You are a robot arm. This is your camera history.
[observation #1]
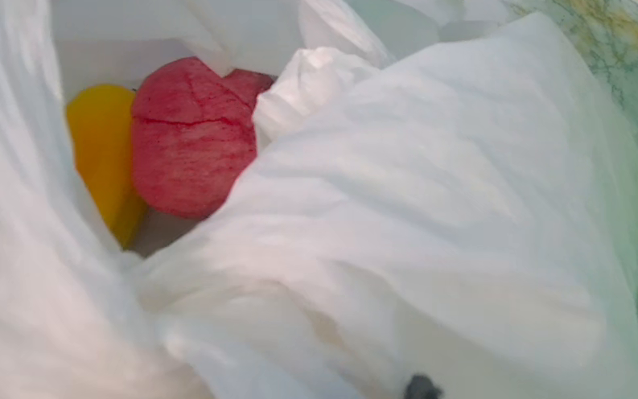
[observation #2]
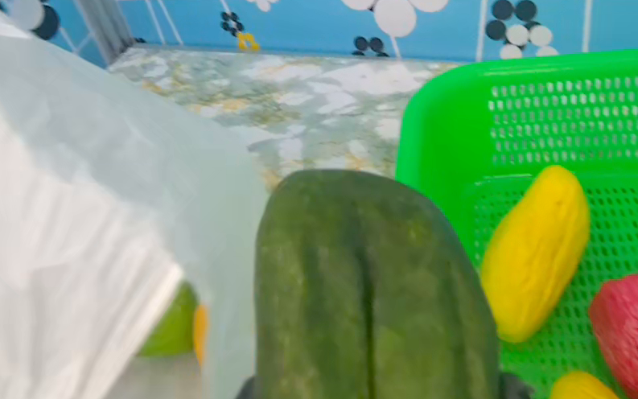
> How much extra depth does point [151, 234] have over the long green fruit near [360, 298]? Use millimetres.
Roughly 76 millimeters farther from the camera.
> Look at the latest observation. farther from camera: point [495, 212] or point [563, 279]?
That would be point [495, 212].
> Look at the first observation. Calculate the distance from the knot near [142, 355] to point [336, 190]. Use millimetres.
It comes to 42 millimeters.
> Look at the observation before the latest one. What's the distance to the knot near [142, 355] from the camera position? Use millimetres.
Around 89 millimeters.
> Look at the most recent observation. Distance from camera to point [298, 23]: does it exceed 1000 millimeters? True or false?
False
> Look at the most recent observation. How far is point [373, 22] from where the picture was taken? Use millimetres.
About 651 millimeters.
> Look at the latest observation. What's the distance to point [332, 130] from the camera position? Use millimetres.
It's 569 millimeters away.
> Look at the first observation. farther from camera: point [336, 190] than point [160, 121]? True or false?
False
